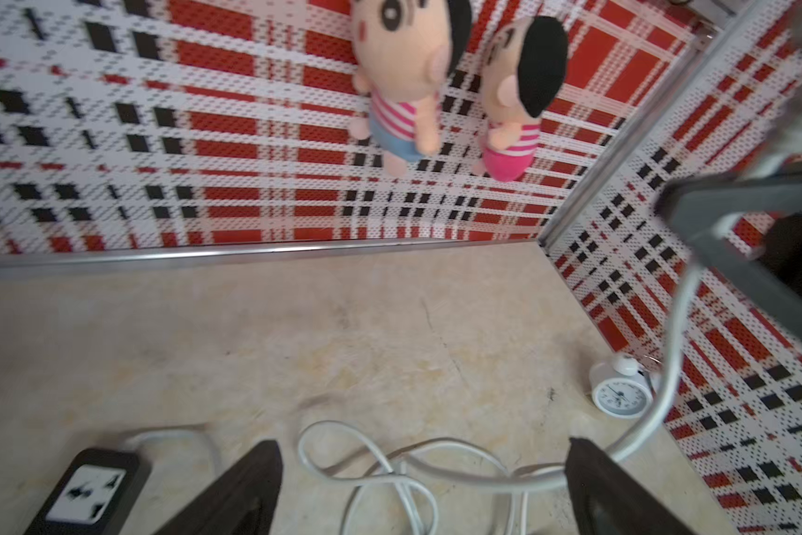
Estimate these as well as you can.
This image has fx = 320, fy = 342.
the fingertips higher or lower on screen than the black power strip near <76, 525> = higher
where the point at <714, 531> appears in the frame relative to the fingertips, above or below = below
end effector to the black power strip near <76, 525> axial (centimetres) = 8
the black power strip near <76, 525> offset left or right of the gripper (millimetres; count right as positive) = -275
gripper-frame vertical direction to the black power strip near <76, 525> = down
